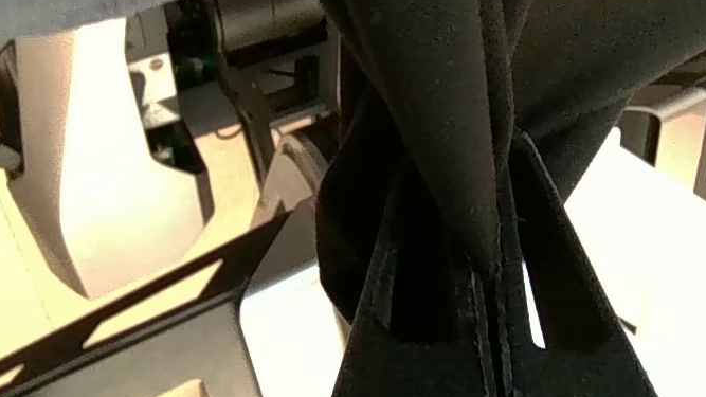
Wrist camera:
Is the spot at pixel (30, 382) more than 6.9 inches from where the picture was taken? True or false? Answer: True
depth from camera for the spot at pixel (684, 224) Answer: 34.3 centimetres
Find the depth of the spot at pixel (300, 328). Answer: 36.5 centimetres
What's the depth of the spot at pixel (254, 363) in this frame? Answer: 36.3 centimetres
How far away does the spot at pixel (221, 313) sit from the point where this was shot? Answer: 34.4 centimetres
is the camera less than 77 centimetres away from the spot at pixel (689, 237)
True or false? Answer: True
